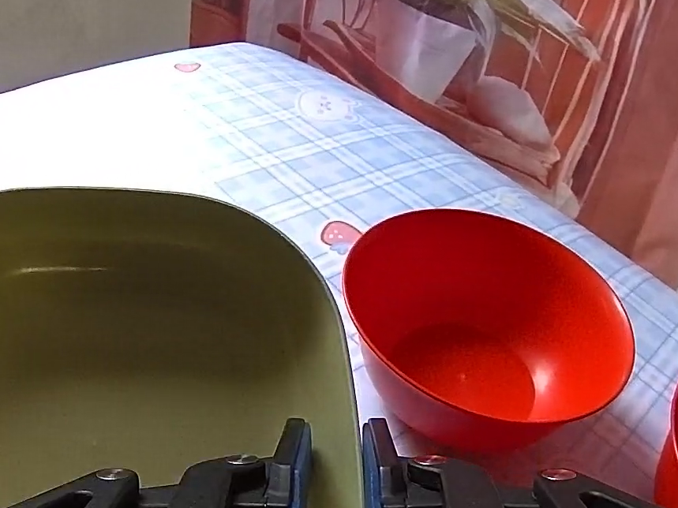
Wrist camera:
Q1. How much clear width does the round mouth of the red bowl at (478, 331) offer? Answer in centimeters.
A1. 11.2 cm

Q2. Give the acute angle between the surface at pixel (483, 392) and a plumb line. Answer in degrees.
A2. 87°

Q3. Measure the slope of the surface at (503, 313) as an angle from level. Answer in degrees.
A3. 64°

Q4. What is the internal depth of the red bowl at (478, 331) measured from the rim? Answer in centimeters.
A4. 4.8 cm

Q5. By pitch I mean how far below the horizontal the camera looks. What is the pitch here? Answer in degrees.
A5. 37°

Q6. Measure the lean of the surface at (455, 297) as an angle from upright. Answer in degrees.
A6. 25°

